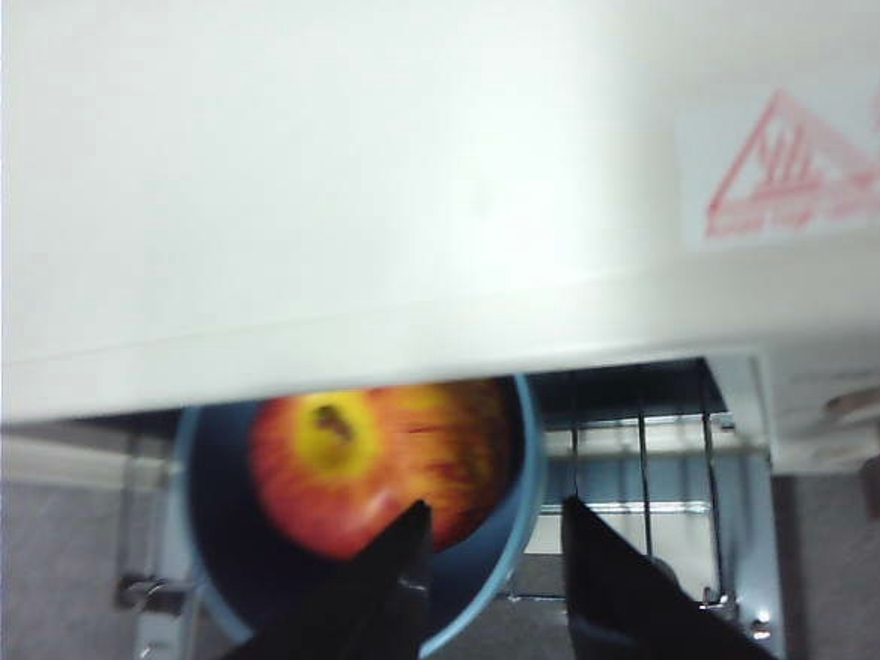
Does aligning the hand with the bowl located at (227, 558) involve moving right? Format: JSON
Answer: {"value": false}
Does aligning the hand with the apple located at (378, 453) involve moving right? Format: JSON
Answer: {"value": false}
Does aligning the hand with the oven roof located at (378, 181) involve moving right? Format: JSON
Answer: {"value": false}
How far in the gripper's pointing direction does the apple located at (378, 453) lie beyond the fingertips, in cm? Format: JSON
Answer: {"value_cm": 5.3}
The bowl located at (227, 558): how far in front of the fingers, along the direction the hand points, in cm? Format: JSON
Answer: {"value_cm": 6.2}
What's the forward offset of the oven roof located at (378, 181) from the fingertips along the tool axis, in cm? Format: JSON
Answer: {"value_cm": 1.4}
